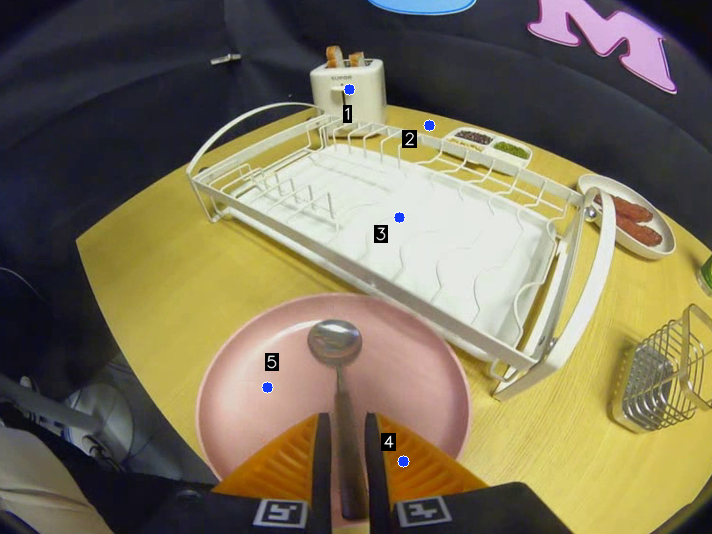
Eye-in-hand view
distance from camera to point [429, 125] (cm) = 59.9
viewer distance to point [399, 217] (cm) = 35.8
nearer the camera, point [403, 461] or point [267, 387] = point [403, 461]
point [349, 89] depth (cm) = 43.2
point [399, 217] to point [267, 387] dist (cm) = 25.3
